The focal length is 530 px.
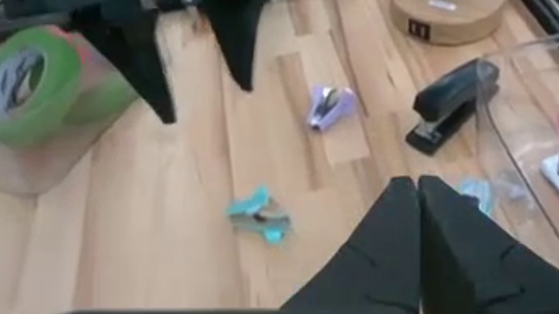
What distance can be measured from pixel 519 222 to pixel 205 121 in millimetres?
333

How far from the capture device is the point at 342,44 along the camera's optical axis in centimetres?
62.6

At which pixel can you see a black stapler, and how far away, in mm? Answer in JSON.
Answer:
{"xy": [450, 98], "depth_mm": 476}

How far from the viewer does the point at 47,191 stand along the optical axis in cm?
55.7

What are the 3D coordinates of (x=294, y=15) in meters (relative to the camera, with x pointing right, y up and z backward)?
(0.021, 0.183, -0.675)

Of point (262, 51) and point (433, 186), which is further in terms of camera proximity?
point (262, 51)

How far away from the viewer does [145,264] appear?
48.6cm

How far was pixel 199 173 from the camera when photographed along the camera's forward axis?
539 mm

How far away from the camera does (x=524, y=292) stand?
5.9 cm

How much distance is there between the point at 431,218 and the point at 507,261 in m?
0.018

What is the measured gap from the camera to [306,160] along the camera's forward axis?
525 millimetres

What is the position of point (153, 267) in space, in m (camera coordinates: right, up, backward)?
(-0.104, -0.093, -0.483)

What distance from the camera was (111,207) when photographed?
532 millimetres

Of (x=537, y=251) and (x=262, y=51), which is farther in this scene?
(x=262, y=51)

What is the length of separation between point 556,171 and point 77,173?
0.463m

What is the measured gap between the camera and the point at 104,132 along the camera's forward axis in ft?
1.954

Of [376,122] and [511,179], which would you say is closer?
[511,179]

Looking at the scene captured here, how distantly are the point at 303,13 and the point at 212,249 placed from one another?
1.112ft
